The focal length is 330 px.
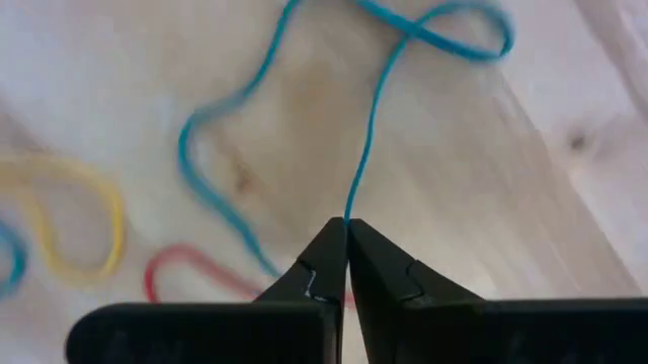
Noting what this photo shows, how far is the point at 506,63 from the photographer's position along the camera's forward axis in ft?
0.357

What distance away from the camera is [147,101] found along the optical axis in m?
0.109

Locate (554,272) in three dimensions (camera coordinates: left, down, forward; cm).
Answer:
(-8.8, 3.5, 12.5)

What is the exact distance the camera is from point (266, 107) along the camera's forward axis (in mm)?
110

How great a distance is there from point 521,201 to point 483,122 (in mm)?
33

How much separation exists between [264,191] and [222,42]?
2.00 inches

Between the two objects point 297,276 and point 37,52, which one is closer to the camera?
point 297,276

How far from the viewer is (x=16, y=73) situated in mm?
106

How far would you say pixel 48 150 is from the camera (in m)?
0.112

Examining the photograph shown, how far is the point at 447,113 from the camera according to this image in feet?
0.367

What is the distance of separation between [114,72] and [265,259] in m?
0.081

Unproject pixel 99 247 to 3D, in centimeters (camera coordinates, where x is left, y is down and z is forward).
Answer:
(8.1, 2.5, 11.9)

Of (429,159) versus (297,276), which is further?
(429,159)

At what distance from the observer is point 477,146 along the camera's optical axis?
114 mm

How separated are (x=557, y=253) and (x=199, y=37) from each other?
14.8 cm

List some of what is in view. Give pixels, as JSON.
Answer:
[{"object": "blue band", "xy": [350, 202]}]

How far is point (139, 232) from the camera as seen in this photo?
0.118 metres
